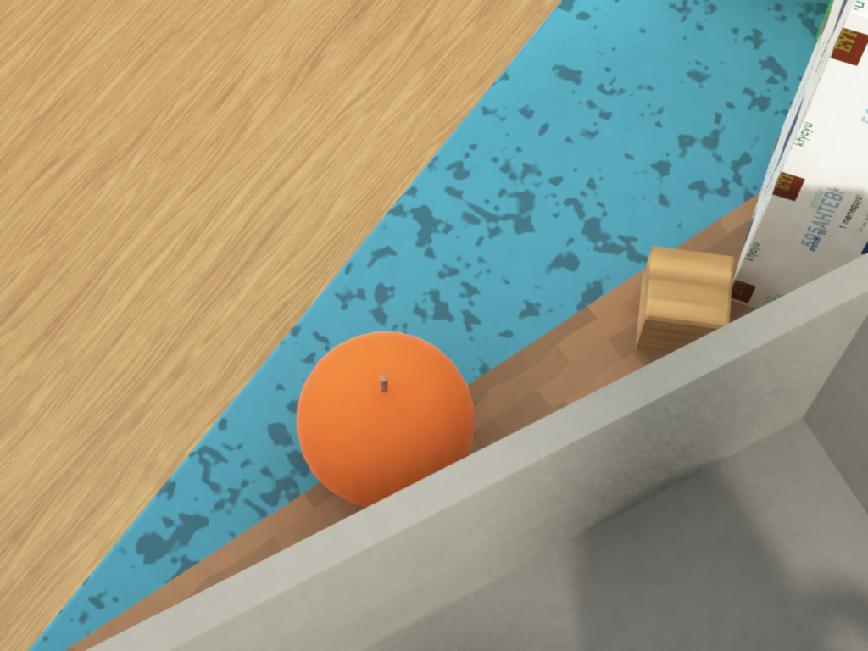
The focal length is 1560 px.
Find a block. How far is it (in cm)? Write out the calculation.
Location: (682, 298)
Opposite edges: (640, 298), (730, 306)
Span in the image = sqrt((730 - 640)^2 + (306 - 298)^2) = 90 px
Real span: about 3.3 cm
Distance from the camera = focal length * real span / span in the image = 1560 * 3.3 / 90 = 57.2 cm
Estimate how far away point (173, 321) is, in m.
1.605
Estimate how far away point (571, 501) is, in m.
0.510
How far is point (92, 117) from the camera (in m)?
1.706
